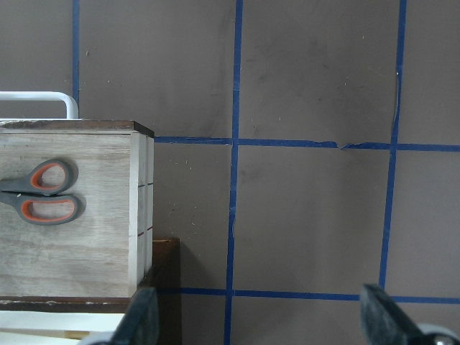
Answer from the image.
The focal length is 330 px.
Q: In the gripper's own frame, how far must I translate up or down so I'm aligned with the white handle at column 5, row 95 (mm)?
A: Move the gripper 123 mm up.
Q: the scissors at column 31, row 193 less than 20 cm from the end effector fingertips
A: No
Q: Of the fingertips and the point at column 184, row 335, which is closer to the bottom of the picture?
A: The point at column 184, row 335 is nearer the bottom of the picture than the fingertips.
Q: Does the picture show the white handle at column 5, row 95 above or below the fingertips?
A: In the picture, the white handle at column 5, row 95 is above the fingertips.
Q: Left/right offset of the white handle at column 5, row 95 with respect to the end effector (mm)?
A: 269 mm to the left or so.
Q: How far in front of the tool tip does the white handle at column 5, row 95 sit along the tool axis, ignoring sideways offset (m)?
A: 0.226 m from the fingertips.
